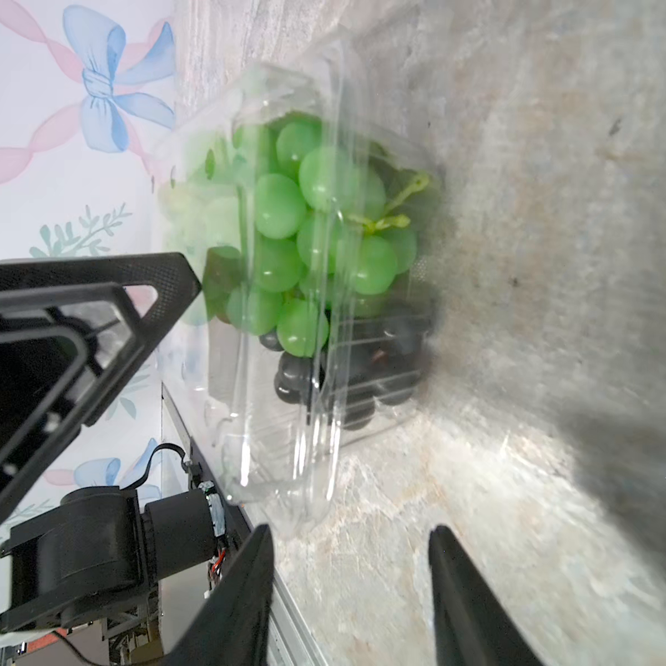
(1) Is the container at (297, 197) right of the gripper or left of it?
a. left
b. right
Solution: a
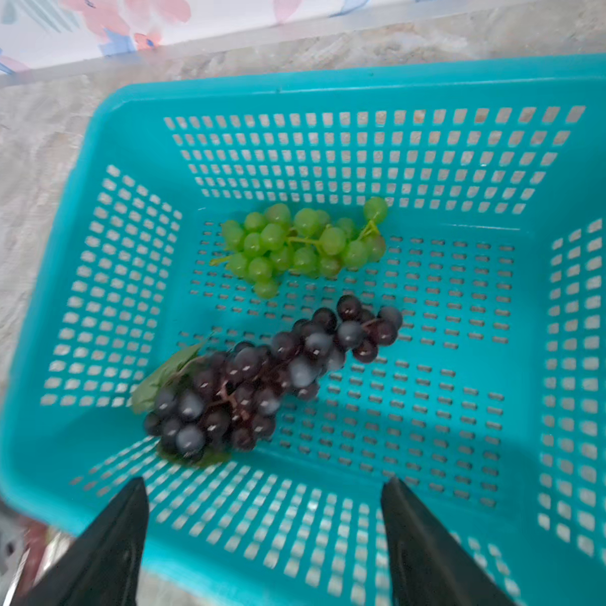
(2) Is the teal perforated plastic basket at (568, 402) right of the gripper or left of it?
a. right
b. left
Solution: a
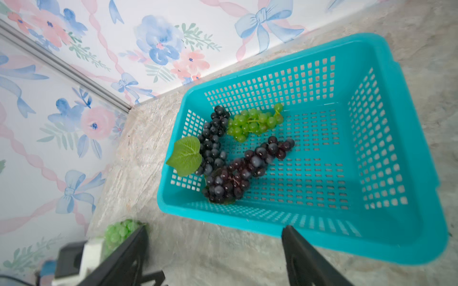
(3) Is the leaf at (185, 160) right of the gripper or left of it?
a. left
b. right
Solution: a
